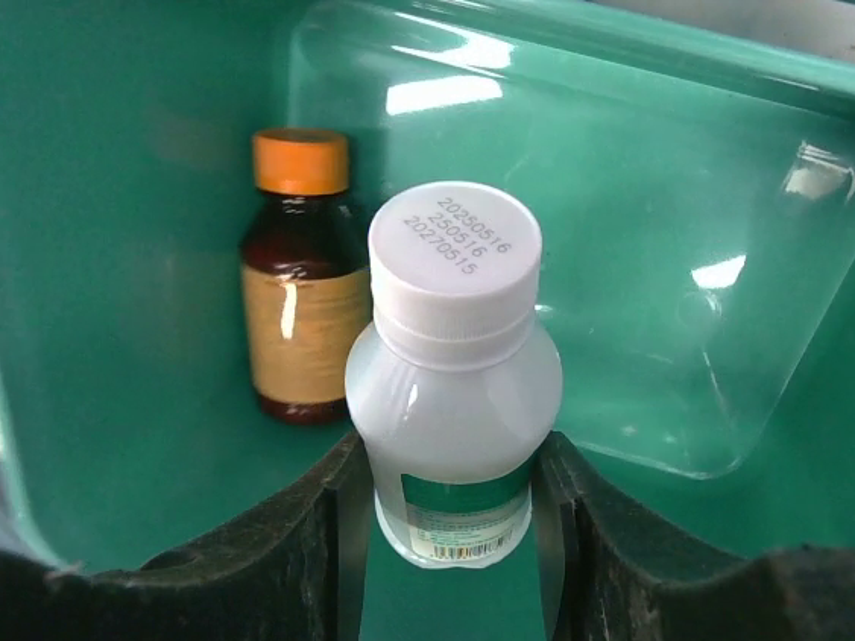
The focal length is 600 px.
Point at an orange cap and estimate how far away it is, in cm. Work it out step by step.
Position in the image: (295, 160)
Opposite edges: (255, 161), (347, 161)
Size in the image = 347 - 255 = 92 px
Physical size: about 2.8 cm
Depth = focal length * physical size / size in the image = 600 * 2.8 / 92 = 18.3 cm
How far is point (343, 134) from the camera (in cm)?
21.3
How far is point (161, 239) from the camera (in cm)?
16.9
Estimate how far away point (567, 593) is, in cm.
10.4
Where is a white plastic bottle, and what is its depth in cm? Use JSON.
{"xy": [454, 365], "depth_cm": 10.3}
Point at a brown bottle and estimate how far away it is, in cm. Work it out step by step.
Position in the image: (306, 258)
Opposite edges: (295, 129), (315, 423)
Size in the image = sqrt((315 - 295)^2 + (423 - 129)^2) = 295 px
Physical size: about 10.1 cm
Depth = focal length * physical size / size in the image = 600 * 10.1 / 295 = 20.5 cm
